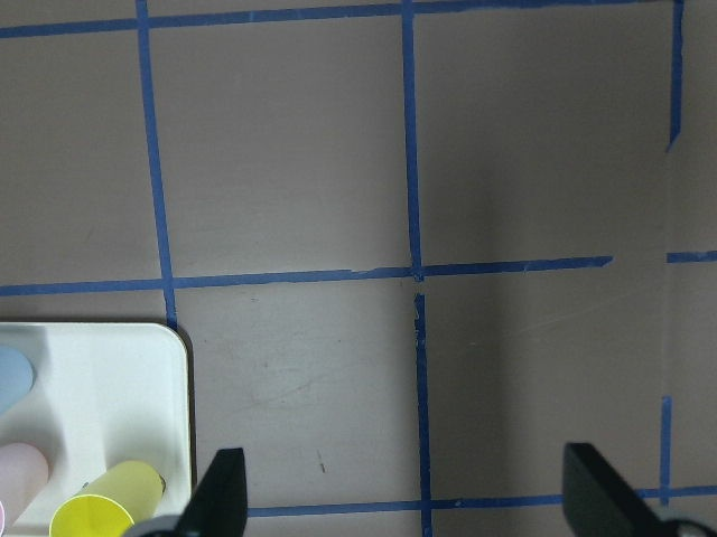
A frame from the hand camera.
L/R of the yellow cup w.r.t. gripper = Left
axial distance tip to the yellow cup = 0.272 meters
